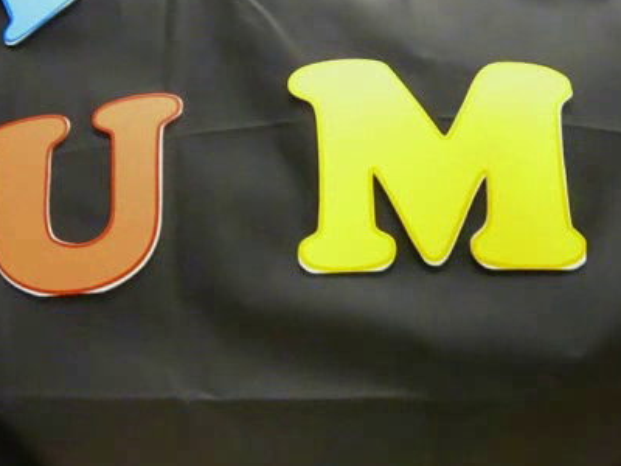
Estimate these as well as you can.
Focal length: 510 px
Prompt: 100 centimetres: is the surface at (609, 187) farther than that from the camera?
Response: No.

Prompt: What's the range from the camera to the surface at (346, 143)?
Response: Roughly 59.0 centimetres from the viewpoint.

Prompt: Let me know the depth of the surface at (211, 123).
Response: Close to 60.5 centimetres.

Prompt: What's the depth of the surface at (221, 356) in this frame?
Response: Roughly 57.7 centimetres from the viewpoint.

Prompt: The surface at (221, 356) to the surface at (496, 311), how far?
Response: Just about 33.7 centimetres.

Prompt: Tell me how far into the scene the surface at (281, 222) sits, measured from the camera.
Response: About 59.0 centimetres from the camera.

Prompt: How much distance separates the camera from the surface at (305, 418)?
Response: Around 56.6 centimetres.

